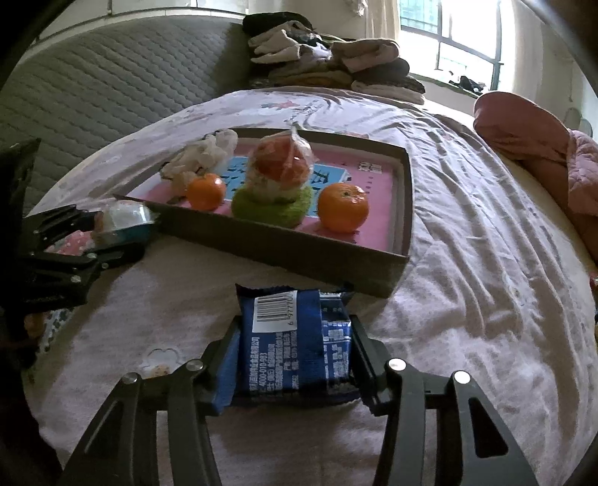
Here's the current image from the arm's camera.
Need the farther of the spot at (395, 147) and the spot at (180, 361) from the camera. The spot at (395, 147).
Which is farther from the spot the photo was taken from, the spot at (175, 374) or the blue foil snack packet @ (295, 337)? The blue foil snack packet @ (295, 337).
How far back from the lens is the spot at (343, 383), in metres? 0.08 metres.
